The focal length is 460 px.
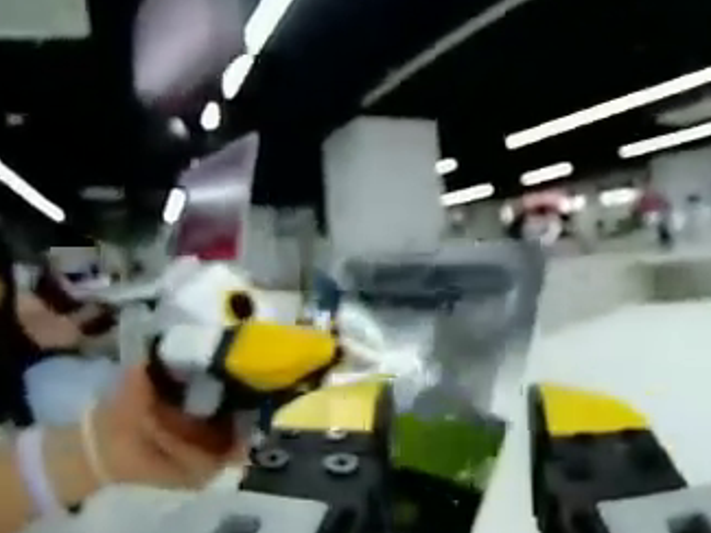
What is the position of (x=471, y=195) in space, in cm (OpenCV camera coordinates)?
(137.8, -84.5, 538.5)

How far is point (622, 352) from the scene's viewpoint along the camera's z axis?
614 millimetres

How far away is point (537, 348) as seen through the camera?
76.4cm

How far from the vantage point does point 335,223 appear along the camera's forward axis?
4672 millimetres

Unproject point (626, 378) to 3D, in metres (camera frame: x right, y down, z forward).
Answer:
(0.322, 0.154, 0.495)

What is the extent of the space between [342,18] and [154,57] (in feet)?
9.462

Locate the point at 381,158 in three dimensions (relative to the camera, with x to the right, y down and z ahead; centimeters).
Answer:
(24.8, -106.4, 450.6)

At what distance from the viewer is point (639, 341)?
640 mm

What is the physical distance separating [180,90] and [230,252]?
0.350 meters

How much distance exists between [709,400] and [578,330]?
49.2 centimetres

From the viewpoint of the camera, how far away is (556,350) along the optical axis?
72.8 centimetres

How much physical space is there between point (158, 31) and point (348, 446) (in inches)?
42.87

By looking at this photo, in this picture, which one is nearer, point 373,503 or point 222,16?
point 373,503

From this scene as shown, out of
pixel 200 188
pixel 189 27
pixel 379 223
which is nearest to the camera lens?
pixel 189 27

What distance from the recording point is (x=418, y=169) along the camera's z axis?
4.584 metres

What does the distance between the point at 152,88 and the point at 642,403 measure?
1.103 m

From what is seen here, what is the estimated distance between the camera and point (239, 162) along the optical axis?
83.1cm

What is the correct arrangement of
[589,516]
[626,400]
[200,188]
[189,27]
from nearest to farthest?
[589,516], [626,400], [189,27], [200,188]

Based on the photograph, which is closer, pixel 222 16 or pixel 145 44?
pixel 222 16

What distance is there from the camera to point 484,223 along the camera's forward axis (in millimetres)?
5274

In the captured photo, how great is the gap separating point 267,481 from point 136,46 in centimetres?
125.2

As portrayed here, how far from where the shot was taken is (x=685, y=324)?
0.662 m

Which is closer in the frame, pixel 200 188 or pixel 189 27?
pixel 189 27
